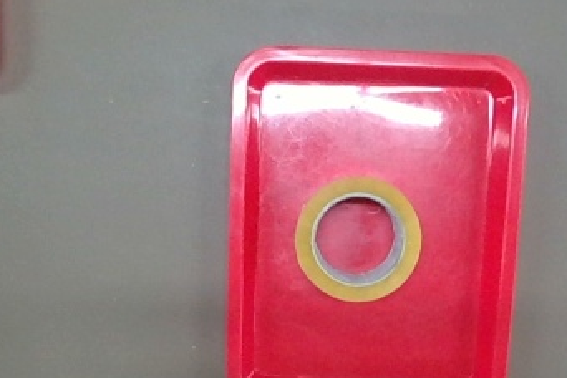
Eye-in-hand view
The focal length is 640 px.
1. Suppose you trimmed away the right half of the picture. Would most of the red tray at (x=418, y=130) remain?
no
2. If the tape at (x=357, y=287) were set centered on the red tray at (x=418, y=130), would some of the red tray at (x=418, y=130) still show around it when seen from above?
yes
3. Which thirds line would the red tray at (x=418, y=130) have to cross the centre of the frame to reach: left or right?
left
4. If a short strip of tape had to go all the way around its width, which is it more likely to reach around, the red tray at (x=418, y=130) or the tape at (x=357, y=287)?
the tape
